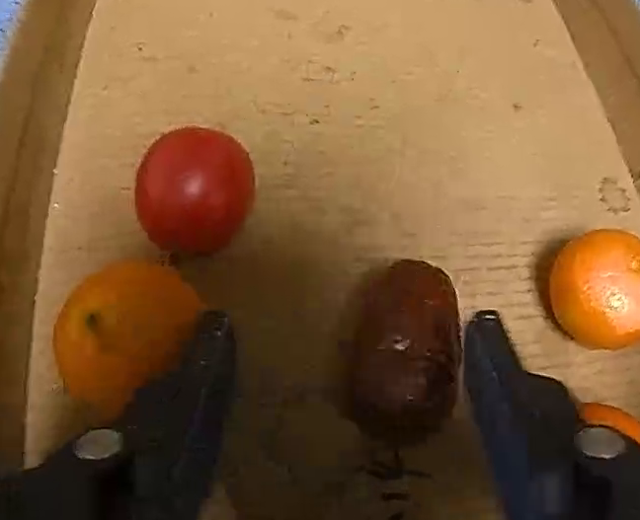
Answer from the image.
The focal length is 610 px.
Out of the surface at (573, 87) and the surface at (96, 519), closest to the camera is the surface at (96, 519).
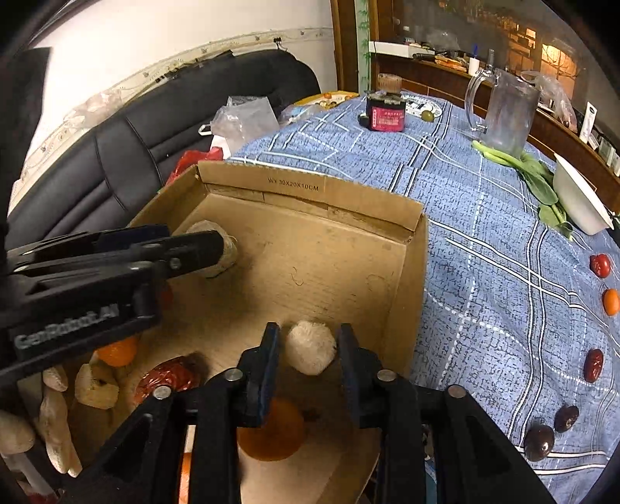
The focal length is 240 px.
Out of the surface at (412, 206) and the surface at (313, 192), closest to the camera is the surface at (412, 206).
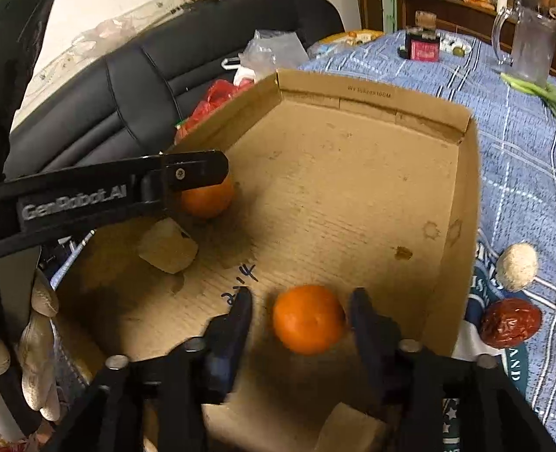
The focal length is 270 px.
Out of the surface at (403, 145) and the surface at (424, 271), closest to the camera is the surface at (424, 271).
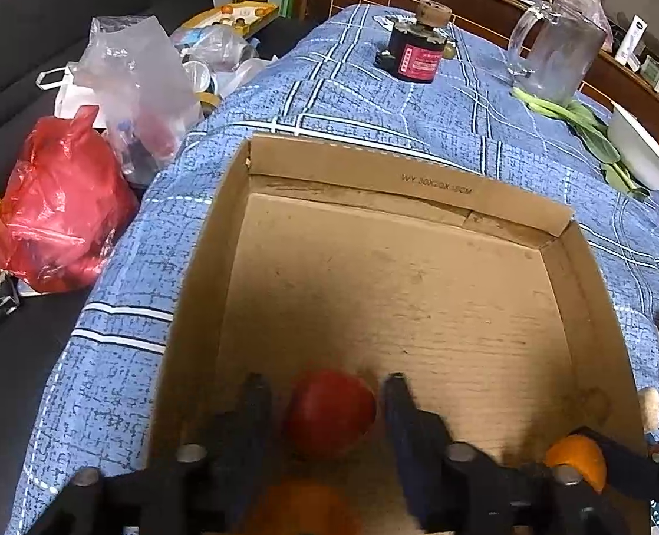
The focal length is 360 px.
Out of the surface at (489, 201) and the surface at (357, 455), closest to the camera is the surface at (357, 455).
